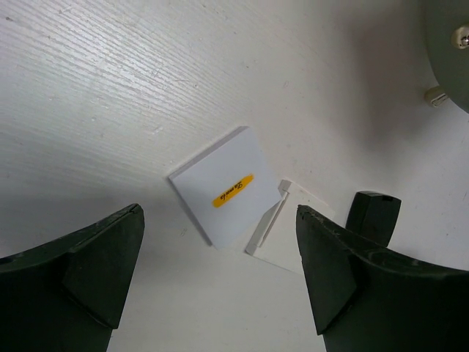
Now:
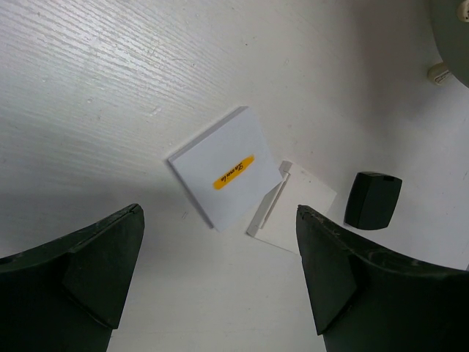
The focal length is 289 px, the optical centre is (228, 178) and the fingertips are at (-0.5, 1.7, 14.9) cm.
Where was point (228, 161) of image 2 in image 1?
[228, 179]
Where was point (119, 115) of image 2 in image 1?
[122, 133]
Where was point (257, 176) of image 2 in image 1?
[256, 194]
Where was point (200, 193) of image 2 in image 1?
[199, 211]
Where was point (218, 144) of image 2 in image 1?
[218, 163]
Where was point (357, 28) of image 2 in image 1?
[356, 53]
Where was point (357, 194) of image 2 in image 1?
[356, 214]
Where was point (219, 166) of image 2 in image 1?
[218, 184]
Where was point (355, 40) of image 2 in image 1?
[353, 64]
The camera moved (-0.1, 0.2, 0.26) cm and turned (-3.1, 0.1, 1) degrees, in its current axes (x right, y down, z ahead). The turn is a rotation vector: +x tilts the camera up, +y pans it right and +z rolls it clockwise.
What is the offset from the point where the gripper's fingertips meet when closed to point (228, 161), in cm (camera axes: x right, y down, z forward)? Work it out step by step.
Match in image 1: (228, 179)
Lens distortion: small
Without the rotation = (228, 179) rotated by (3.1, -0.1, -1) degrees = (227, 163)
Disparity in y = 163 − 161 = 2 px, too small to triangulate
Depth by eye ≈ 23.3 cm
Right of the camera = (x − centre x) × depth ÷ focal length = (228 − 228) × 23.3 ÷ 289 = 0.0 cm
Down from the camera = (y − centre y) × depth ÷ focal length = (161 − 178) × 23.3 ÷ 289 = -1.4 cm
Offset = (right, down, depth) − fingertips = (0.0, -1.4, 23.3) − (-0.5, 1.7, 14.9) = (0.5, -3.1, 8.4) cm
Between the fingers? no
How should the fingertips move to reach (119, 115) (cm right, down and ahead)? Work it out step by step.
Match in image 1: (122, 133)
Lens distortion: small
Without the rotation = (122, 133) rotated by (3.1, -0.1, -1) degrees = (119, 119)
Disparity in y = 119 − 115 = 4 px, too small to triangulate
Depth by eye ≈ 18.9 cm
Right of the camera = (x − centre x) × depth ÷ focal length = (119 − 228) × 18.9 ÷ 289 = -7.1 cm
Down from the camera = (y − centre y) × depth ÷ focal length = (115 − 178) × 18.9 ÷ 289 = -4.1 cm
Offset = (right, down, depth) − fingertips = (-7.1, -4.1, 18.9) − (-0.5, 1.7, 14.9) = (-6.6, -5.8, 4.0) cm
Between the fingers? no
